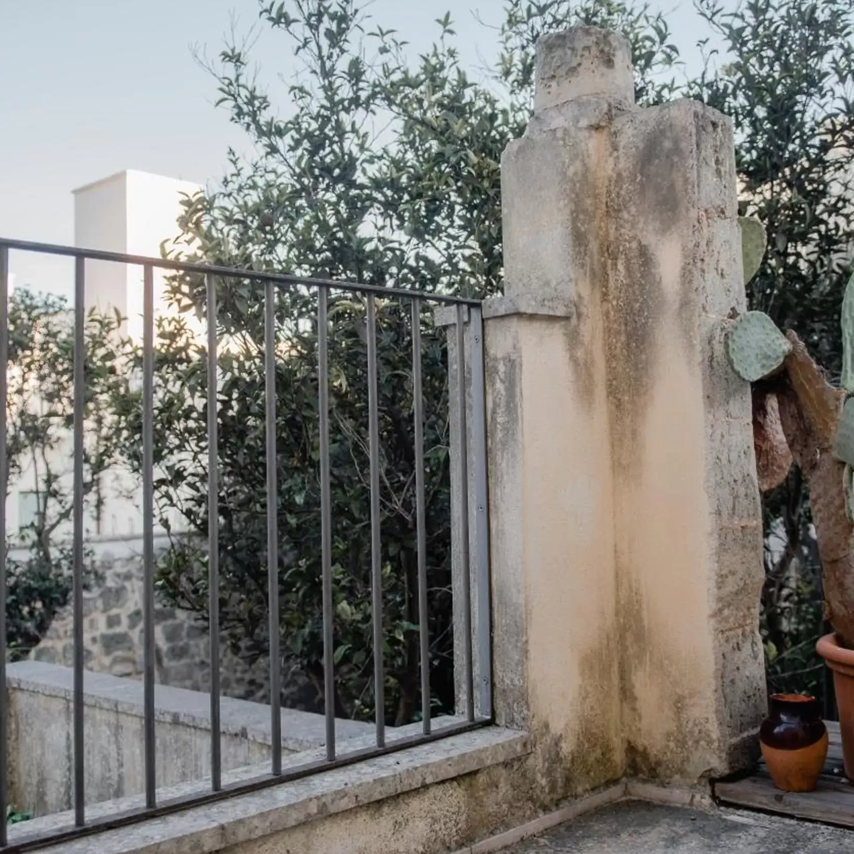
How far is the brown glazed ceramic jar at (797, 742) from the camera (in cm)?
302.7
